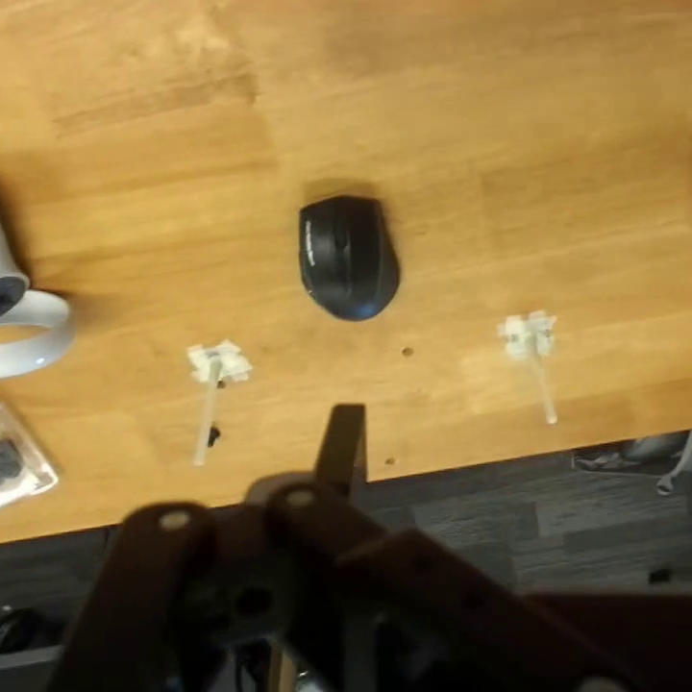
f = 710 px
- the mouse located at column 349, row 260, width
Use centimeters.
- 7 centimeters.
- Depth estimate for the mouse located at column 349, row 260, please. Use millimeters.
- 484 millimeters.
